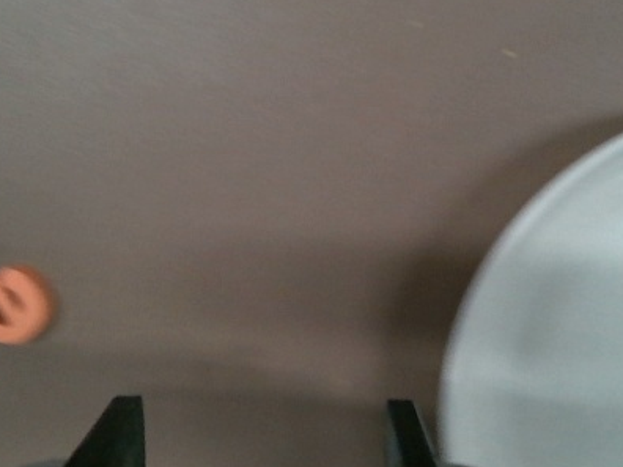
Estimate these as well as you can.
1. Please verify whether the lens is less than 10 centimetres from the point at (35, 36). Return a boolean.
false
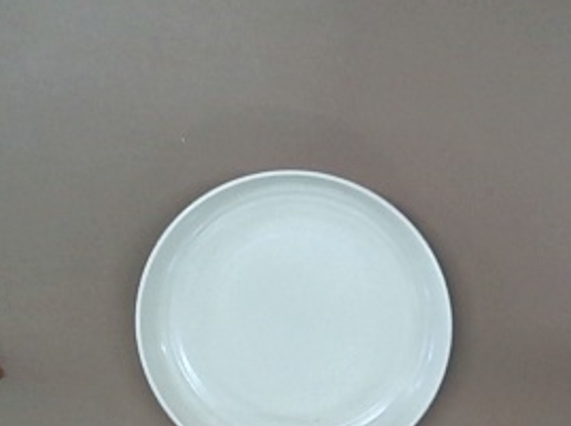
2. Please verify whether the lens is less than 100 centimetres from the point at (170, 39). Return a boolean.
true
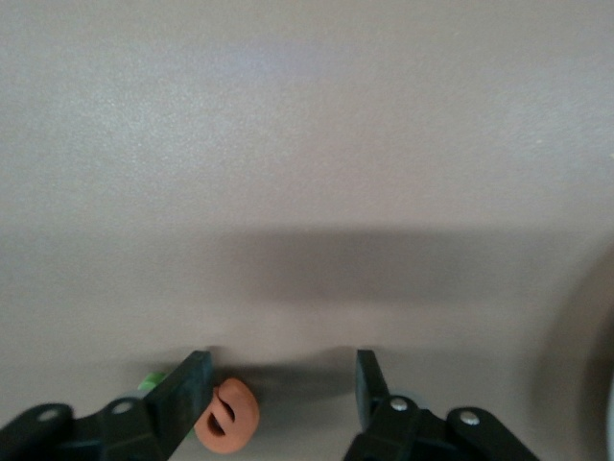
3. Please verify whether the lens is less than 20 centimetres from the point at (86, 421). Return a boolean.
true
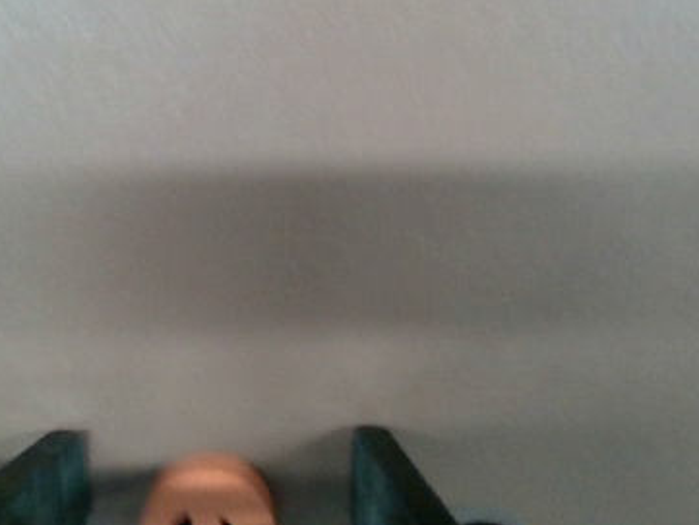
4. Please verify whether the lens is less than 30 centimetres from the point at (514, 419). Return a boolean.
true
